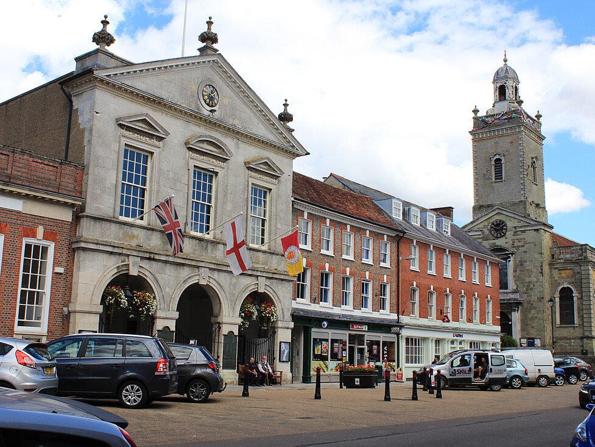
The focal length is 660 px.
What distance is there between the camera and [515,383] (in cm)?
3366

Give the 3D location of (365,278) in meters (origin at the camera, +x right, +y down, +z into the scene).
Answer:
(3.97, 3.25, 38.62)

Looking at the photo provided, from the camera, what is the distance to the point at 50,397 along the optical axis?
157 inches

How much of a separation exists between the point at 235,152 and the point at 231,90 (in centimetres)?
282

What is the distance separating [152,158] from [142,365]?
11763 millimetres

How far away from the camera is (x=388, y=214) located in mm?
43140

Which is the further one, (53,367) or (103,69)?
(103,69)

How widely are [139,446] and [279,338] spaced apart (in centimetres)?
2003

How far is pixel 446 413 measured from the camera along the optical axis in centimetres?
1890

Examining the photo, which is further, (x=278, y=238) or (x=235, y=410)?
(x=278, y=238)

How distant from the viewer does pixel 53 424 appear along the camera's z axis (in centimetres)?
321

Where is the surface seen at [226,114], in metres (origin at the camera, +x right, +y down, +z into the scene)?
(-3.16, -4.81, 29.35)

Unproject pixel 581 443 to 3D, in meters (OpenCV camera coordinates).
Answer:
(3.85, 2.96, 8.84)

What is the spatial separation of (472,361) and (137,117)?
19060 mm

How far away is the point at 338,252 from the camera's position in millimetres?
36649

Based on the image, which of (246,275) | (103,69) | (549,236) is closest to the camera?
(103,69)

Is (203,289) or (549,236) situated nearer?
(203,289)

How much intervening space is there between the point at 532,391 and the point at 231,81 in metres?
20.7

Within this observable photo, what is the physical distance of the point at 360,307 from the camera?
37967 mm

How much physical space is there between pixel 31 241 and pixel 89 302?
2823 mm

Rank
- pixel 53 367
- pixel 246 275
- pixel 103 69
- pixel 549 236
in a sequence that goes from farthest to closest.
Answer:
pixel 549 236, pixel 246 275, pixel 103 69, pixel 53 367

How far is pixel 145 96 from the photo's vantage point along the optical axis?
1018 inches

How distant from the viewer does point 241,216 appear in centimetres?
2810
